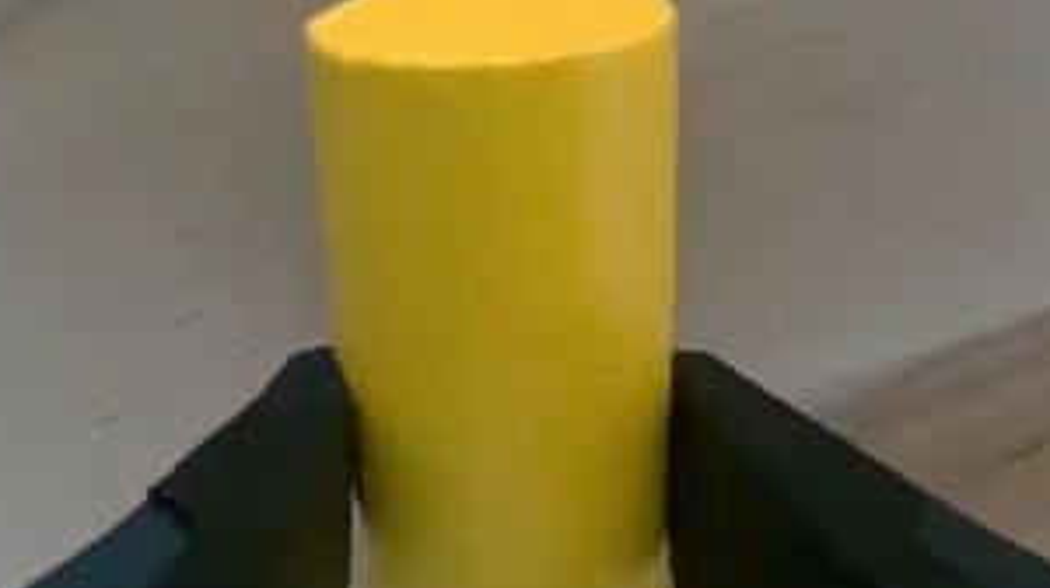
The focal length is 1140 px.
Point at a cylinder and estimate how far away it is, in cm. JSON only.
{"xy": [495, 78], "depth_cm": 8.2}
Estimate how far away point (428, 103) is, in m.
0.083
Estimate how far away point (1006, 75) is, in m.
0.106
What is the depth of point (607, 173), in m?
0.086
